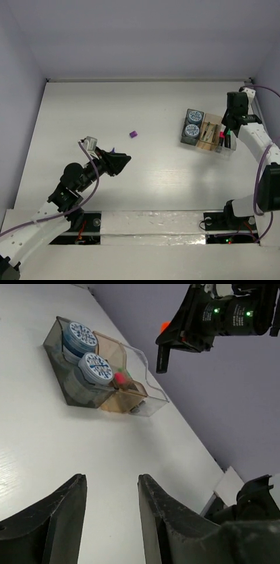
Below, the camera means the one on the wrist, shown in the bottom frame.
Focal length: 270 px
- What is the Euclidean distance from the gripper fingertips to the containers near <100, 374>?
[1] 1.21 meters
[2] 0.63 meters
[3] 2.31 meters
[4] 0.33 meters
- [4] 0.33 meters
